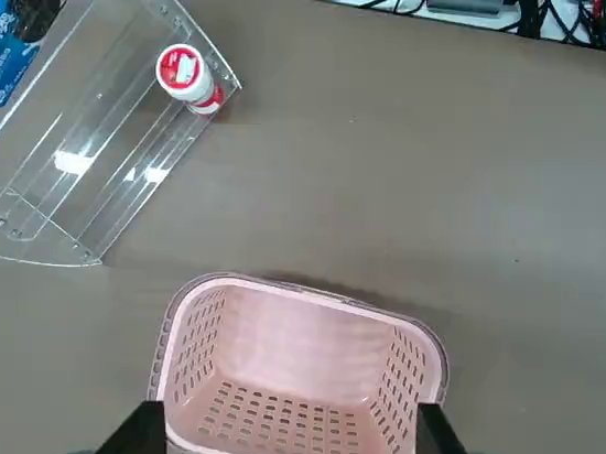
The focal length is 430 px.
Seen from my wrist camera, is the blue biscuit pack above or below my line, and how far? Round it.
0.22 m up
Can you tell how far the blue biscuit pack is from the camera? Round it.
0.34 m
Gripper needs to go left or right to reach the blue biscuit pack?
left
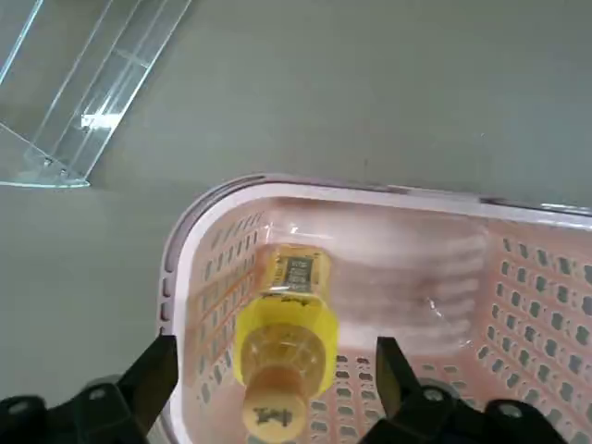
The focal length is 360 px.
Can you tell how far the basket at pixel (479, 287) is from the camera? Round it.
0.36 m
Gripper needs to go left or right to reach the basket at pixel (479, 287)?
right
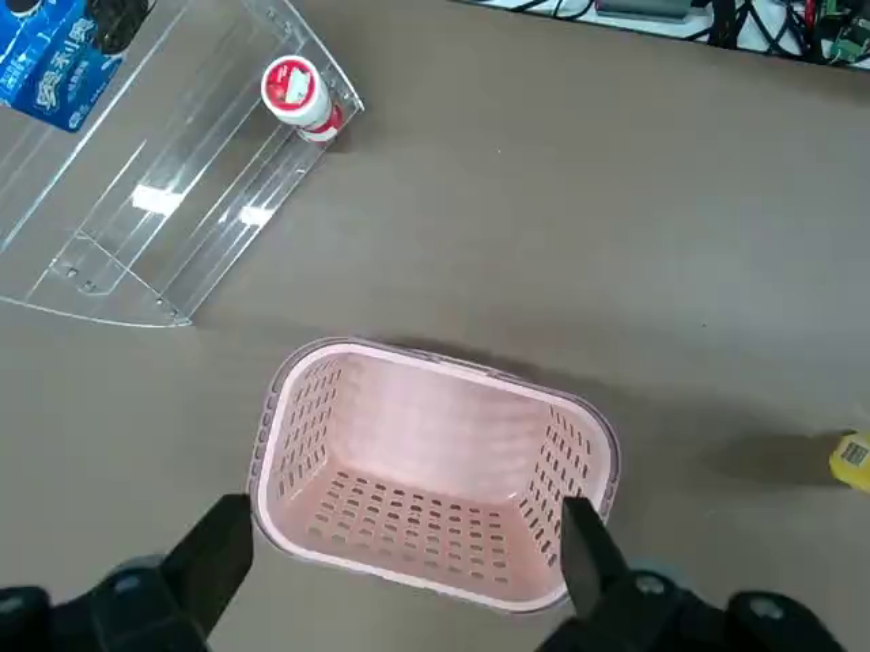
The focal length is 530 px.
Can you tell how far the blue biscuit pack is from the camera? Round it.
0.34 m
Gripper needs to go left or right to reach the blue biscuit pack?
left
